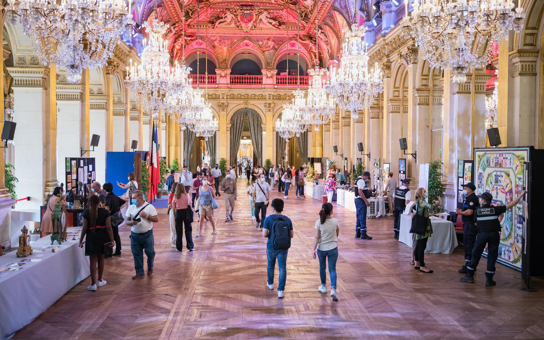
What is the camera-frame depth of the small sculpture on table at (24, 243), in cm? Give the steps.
Edge pixels: (24, 225), (24, 257)
Real span across the line of sight: about 37.1 cm
Span in the image = 257 - 225 = 32 px
Focal length: about 470 px
Depth = focal length * real span / span in the image = 470 * 37.1 / 32 = 544.9 cm
